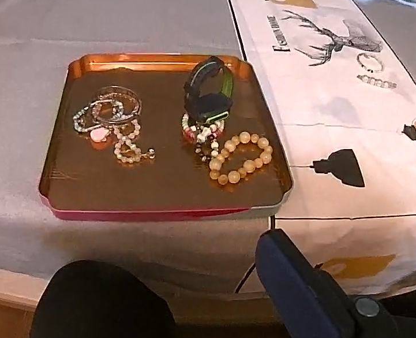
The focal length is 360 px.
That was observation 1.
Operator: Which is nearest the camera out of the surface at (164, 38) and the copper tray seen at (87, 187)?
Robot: Closer: the copper tray seen at (87, 187)
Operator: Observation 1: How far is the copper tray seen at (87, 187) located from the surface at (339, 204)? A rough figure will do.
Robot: About 27 cm apart.
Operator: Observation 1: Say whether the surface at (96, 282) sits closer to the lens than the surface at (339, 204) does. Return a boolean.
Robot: true
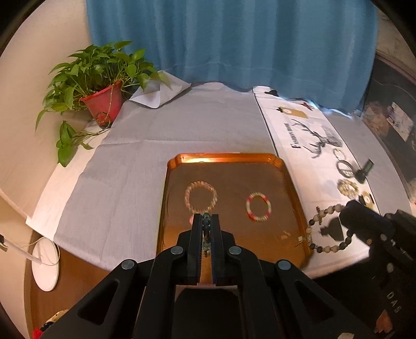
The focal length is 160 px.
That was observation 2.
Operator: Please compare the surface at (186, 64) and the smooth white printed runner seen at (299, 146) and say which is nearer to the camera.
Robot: The smooth white printed runner seen at (299, 146) is in front.
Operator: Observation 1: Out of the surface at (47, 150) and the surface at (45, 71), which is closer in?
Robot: The surface at (47, 150) is nearer the lens.
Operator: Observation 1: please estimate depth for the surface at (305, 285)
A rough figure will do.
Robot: Depth: 9 cm.
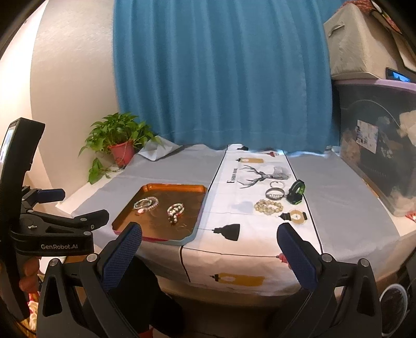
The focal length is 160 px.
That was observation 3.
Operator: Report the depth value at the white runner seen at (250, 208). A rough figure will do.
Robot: 44 cm, roughly.
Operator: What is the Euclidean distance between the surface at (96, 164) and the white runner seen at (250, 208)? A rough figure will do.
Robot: They're about 79 cm apart.
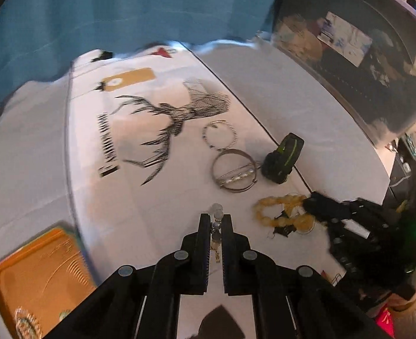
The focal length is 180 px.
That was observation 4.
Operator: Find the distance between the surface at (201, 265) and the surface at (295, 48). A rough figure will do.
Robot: Roughly 70 cm in a straight line.
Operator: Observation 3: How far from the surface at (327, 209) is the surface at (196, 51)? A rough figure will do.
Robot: approx 94 cm
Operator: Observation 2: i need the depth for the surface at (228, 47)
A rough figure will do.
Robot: Close to 47 cm.
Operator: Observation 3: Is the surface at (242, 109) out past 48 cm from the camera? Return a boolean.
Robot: true
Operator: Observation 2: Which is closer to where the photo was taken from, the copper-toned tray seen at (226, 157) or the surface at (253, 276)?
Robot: the surface at (253, 276)
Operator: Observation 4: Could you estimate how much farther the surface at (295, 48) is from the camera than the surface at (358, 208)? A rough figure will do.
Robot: Estimated 32 cm.
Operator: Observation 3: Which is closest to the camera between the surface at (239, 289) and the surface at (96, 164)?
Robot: The surface at (239, 289).
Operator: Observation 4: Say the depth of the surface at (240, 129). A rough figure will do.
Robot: It's roughly 29 cm from the lens.
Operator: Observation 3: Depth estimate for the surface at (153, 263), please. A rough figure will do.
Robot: Its depth is about 37 cm.
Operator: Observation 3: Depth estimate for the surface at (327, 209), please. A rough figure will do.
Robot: It's 38 cm away.
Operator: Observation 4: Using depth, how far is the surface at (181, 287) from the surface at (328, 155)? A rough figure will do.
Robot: 36 cm or so.
